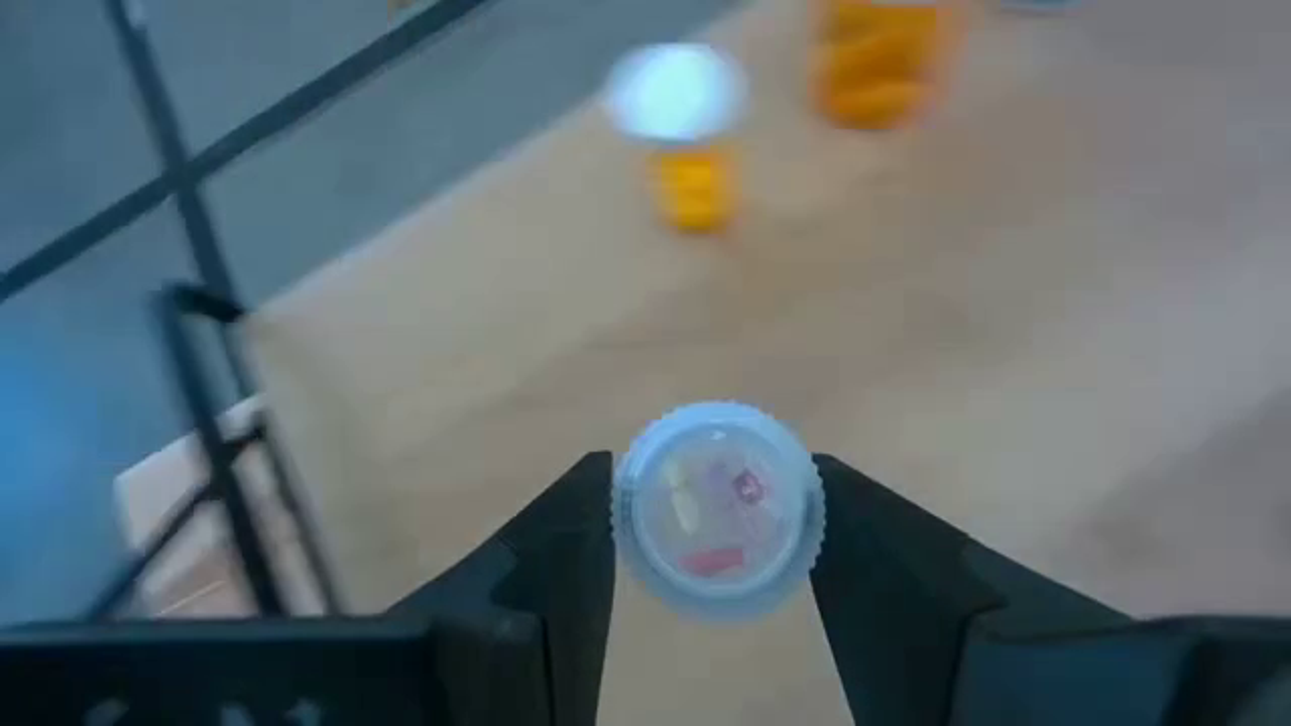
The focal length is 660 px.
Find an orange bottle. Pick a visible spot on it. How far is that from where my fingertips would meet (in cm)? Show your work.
Where the fingertips would meet: at (712, 483), depth ≈ 11.0 cm
Orange bottle: at (880, 33), depth ≈ 19.8 cm
Forward = object depth - fingertip depth = 19.8 - 11.0 = 8.8 cm
Right of the fingertips ≈ 6.0 cm
Down from the fingertips ≈ -12.1 cm
Straight-line distance = √(forward² + right² + down²) = √(8.8² + 6.0² + (-12.1)²) = 16.1 cm
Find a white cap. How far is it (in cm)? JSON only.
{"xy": [674, 89], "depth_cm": 15.5}
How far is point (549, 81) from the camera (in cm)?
138.7
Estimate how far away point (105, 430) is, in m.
1.41
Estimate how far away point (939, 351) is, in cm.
19.1
